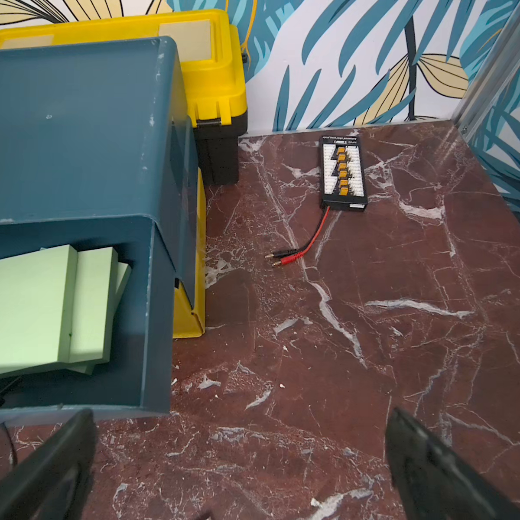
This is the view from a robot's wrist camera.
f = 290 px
How far in front of the tool tip does the green sticky note at pixel <10, 326> sit along the gripper's axis, ignoring sideways offset, in m? Roughly is fine. Just the number. -> 0.09
Checking alignment with the small board at pixel <342, 186>: does the arm go left or right? -> right
hmm, the green sticky note at pixel <10, 326>... left of my hand or right? -> left
